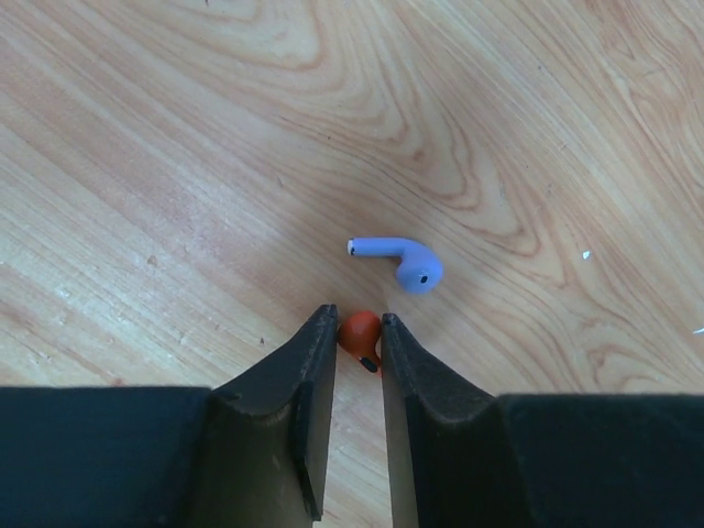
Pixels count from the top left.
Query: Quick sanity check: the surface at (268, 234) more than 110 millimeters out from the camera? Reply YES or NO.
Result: YES
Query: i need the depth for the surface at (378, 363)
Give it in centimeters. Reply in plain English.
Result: The range from the camera to the surface at (378, 363) is 14.9 centimeters.
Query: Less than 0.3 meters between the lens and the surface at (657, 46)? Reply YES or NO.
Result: YES
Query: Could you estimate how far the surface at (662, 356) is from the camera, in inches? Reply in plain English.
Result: The camera sees the surface at (662, 356) at a depth of 6.8 inches.
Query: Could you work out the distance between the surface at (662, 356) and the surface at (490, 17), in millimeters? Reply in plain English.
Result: The distance of the surface at (662, 356) from the surface at (490, 17) is about 148 millimeters.
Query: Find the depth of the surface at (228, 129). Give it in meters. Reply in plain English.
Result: The surface at (228, 129) sits 0.135 meters from the camera.
